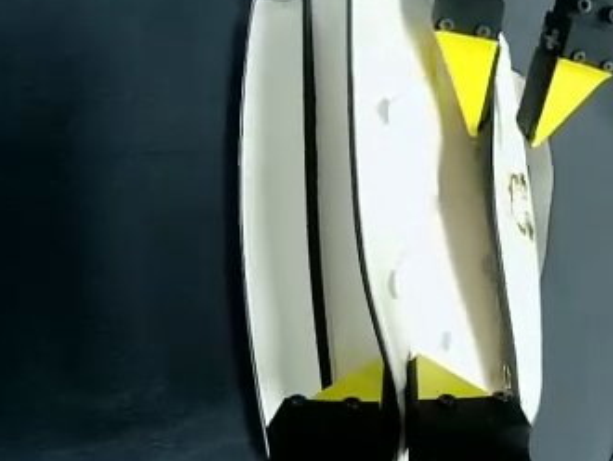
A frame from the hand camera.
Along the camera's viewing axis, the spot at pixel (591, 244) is 33.8 cm out.
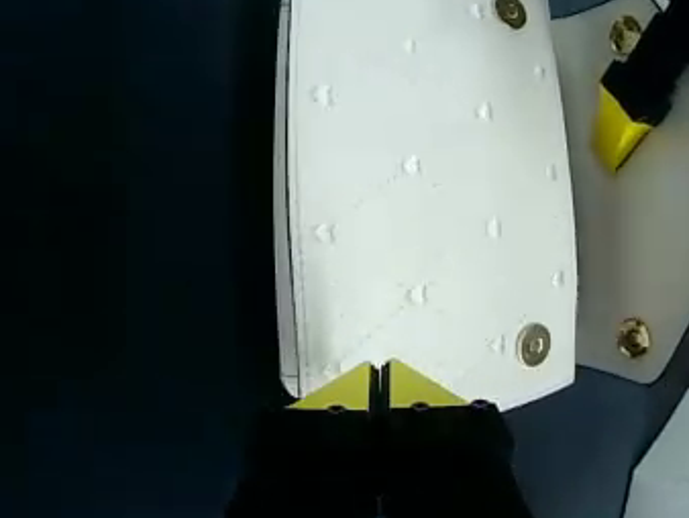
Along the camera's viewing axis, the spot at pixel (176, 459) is 16.2 cm out.
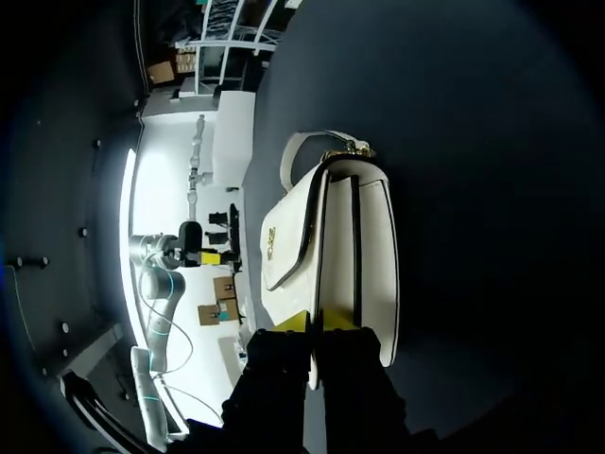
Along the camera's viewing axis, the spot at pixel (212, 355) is 252.7 cm out.
